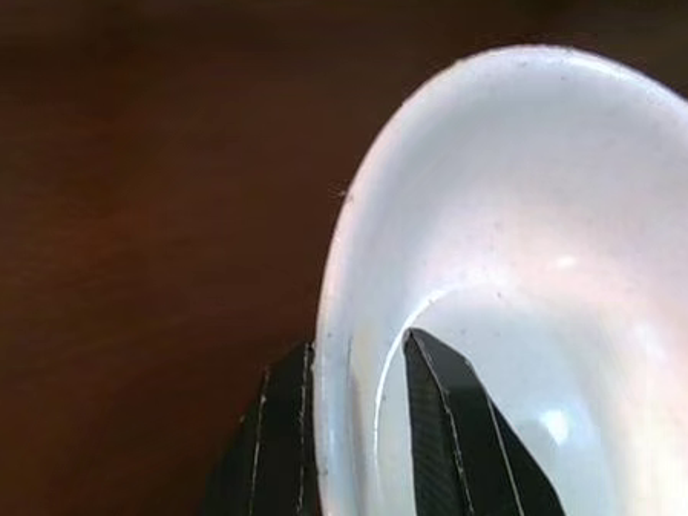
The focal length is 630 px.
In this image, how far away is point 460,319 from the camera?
14.9 centimetres

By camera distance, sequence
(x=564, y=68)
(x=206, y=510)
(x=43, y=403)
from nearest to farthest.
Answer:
(x=206, y=510) < (x=564, y=68) < (x=43, y=403)

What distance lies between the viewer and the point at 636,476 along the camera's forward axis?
0.155 meters

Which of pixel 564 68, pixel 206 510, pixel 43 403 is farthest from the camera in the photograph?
pixel 43 403

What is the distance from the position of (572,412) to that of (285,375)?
0.098 meters

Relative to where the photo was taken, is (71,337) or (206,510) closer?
(206,510)

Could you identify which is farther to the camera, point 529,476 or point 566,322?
point 566,322

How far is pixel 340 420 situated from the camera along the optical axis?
0.080m

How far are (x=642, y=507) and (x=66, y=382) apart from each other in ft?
0.511

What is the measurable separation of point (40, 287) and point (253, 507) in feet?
0.505

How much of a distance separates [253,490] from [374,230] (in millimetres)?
44

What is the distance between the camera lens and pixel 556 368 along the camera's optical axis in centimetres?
15.7

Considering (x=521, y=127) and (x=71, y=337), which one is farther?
(x=71, y=337)

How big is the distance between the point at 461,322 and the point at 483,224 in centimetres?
2.4

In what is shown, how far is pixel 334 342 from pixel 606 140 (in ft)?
0.294

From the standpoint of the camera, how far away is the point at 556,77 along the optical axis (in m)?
0.125

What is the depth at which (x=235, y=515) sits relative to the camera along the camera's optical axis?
69 millimetres

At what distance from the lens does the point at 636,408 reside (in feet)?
0.522

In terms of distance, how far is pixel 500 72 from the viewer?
4.66 inches

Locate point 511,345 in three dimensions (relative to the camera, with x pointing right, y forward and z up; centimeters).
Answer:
(4.0, 15.4, -2.1)

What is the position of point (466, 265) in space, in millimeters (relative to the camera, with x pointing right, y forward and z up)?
(29, 150, -2)

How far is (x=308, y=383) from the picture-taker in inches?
3.42

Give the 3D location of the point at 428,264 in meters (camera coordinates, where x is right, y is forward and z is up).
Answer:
(0.019, 0.144, -0.002)
